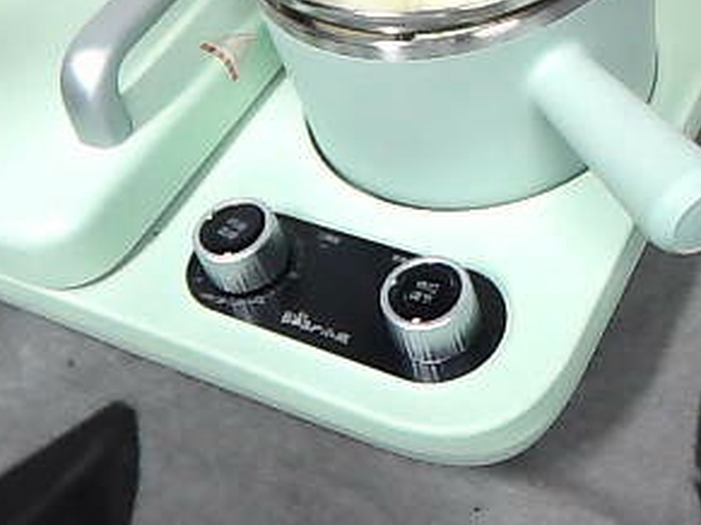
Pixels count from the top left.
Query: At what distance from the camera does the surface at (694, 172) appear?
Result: 31.8 centimetres or so.
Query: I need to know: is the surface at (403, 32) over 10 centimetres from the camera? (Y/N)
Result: Y
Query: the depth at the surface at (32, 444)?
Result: I'd estimate 47.3 centimetres.
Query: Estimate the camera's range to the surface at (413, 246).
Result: Depth: 41.8 centimetres.
